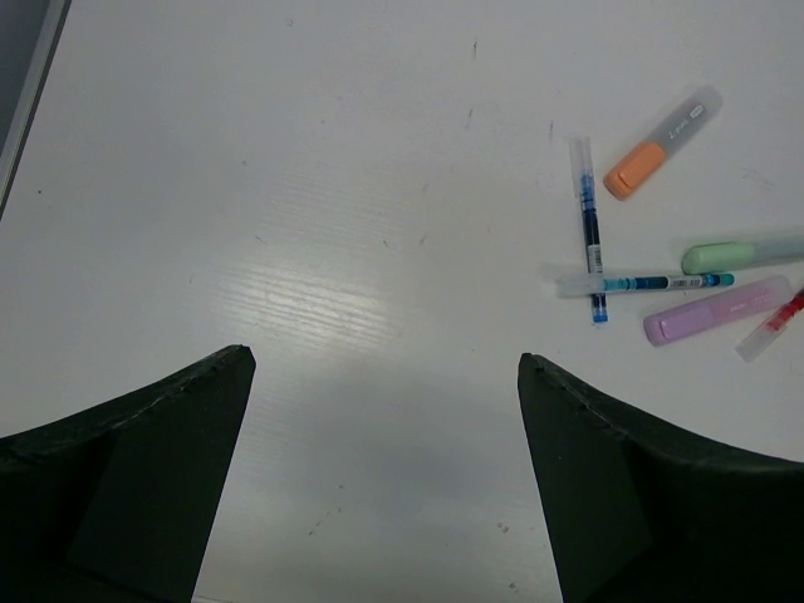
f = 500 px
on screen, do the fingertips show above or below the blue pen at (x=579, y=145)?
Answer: below
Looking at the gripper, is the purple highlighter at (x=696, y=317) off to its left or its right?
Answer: right
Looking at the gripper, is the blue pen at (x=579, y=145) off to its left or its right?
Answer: right
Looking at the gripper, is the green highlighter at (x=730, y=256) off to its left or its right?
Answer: right
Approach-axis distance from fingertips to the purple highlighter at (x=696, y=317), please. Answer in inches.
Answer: 5.7
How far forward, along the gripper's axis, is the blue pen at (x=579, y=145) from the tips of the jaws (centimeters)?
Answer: 25.5
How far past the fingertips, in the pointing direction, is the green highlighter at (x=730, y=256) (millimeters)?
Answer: 181
